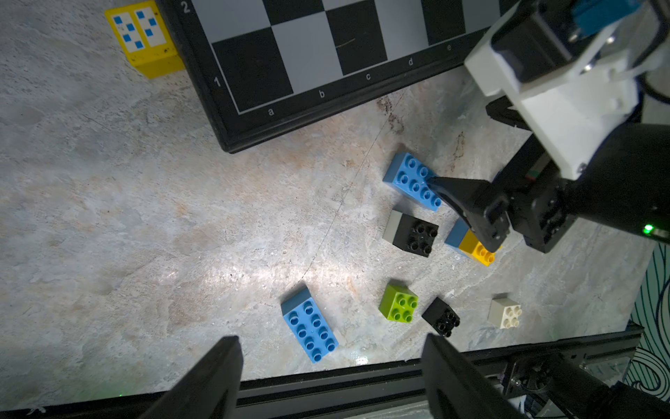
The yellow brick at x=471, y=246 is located 0.220 meters from the end effector's fingertips.
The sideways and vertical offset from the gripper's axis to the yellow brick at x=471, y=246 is 0.152 meters right and 0.056 meters down.
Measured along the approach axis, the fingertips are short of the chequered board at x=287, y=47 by 0.126 meters.
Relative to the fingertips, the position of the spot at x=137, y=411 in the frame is lower.
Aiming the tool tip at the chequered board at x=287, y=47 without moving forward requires 0.029 meters left and 0.110 meters up.
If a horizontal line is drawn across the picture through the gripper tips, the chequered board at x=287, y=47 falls above it.
